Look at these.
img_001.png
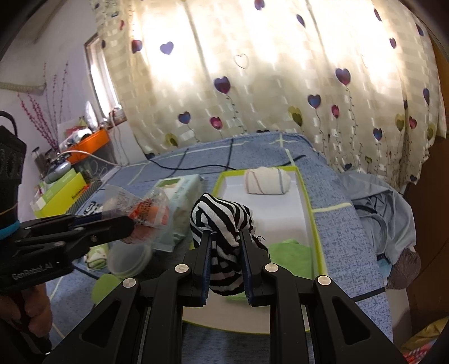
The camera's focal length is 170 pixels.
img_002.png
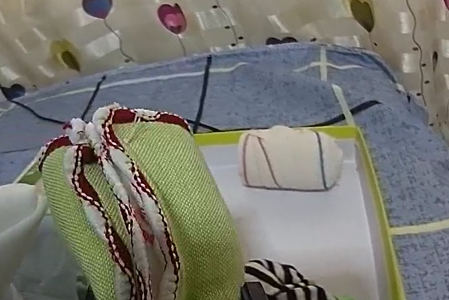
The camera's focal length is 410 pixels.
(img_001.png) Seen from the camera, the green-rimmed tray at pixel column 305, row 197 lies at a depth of 0.243 m.
